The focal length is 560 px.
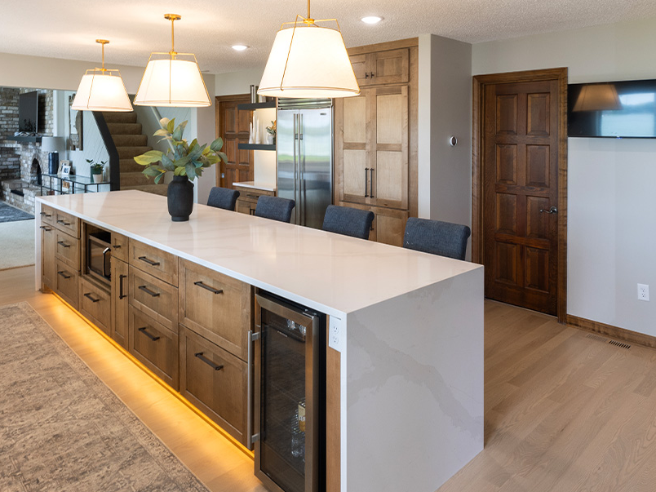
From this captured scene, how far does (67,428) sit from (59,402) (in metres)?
0.32

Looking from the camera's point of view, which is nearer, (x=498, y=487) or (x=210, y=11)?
(x=498, y=487)

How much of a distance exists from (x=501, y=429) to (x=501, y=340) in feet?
4.52

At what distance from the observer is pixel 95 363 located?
356 centimetres

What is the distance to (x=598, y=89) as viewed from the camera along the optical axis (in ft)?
13.6

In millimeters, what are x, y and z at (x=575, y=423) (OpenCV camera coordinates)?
(1290, 929, 2885)

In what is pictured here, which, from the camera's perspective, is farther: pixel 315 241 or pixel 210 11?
pixel 210 11

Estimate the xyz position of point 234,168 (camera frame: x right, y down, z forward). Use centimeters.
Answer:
(-124, -102, 743)

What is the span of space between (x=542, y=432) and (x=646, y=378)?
1.14m

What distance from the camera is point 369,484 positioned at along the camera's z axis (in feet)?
6.51

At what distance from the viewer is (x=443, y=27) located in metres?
4.29

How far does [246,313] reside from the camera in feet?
7.74

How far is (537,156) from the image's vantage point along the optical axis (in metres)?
4.71

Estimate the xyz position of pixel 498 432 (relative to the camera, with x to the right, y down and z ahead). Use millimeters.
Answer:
(858, 944, 2789)

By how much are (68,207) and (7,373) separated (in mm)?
1462

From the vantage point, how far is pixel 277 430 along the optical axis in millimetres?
2277

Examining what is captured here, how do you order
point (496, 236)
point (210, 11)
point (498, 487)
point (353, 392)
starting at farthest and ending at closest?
point (496, 236)
point (210, 11)
point (498, 487)
point (353, 392)

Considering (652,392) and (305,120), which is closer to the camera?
(652,392)

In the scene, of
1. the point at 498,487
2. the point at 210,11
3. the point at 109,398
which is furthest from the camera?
the point at 210,11

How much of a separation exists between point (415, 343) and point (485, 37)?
3.46 meters

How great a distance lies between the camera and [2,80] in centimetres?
569

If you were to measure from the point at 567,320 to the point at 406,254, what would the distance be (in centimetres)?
242

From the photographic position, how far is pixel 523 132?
4.77 m
